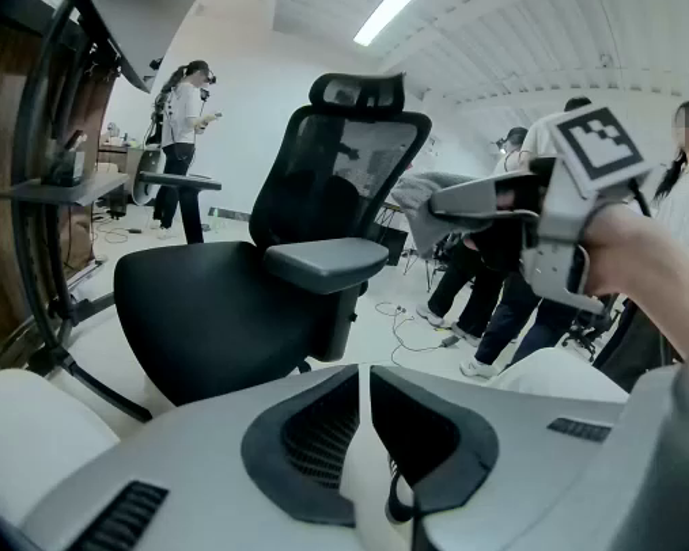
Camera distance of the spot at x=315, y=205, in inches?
about 24.1 in
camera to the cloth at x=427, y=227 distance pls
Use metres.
about 0.189 m
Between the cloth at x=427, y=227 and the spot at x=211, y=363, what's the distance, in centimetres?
about 34.5 cm
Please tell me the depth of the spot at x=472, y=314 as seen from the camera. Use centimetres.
about 156.2 cm
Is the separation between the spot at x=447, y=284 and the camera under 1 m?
no
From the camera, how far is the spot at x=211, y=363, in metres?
about 0.274 m
